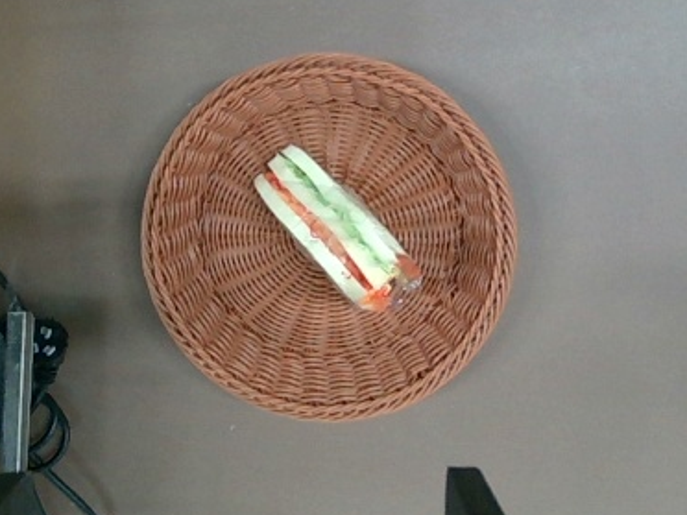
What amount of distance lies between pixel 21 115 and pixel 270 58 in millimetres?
219

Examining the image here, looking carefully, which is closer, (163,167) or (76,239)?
(163,167)

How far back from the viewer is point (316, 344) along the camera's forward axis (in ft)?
2.046

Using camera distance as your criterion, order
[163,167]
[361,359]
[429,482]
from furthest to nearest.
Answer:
[429,482] > [361,359] > [163,167]

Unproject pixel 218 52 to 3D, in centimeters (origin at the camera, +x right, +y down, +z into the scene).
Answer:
(-10.4, -17.0, 58.2)

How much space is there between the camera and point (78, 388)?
0.657m

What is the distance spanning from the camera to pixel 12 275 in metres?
0.633

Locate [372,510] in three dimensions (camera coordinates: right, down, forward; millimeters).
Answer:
(26, 230, 677)

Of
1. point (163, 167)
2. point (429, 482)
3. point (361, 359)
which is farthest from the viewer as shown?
point (429, 482)

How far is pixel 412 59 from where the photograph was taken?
579 millimetres

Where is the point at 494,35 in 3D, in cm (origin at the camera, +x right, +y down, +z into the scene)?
(12.3, -18.1, 57.3)

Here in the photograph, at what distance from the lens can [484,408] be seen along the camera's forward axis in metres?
0.650

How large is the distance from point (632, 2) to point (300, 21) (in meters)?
0.270

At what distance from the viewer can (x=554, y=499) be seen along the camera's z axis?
0.669m

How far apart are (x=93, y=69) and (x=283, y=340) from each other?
280 mm

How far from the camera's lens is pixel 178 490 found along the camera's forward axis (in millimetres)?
678

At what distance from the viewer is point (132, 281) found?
631 millimetres

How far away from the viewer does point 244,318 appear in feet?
2.035

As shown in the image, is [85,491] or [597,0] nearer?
[597,0]

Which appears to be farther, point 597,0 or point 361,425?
point 361,425

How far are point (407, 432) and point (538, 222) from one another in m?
0.221

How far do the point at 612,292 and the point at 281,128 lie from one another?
0.316 m

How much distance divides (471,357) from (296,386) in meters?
0.146
